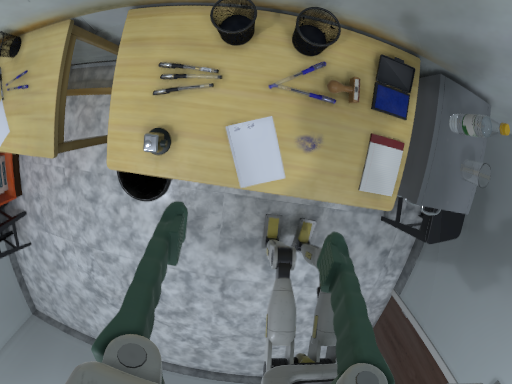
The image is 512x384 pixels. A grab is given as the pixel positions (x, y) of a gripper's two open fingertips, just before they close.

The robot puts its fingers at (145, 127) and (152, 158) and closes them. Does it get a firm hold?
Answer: Yes

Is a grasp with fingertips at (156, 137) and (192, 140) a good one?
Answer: No

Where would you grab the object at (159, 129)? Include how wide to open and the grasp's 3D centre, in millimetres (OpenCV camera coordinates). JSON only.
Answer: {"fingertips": [[145, 158], [164, 126]], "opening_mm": 88, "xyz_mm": [-233, -113, 502]}

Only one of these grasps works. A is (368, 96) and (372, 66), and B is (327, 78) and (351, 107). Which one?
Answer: B

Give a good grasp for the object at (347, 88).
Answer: [[341, 97], [342, 80]]

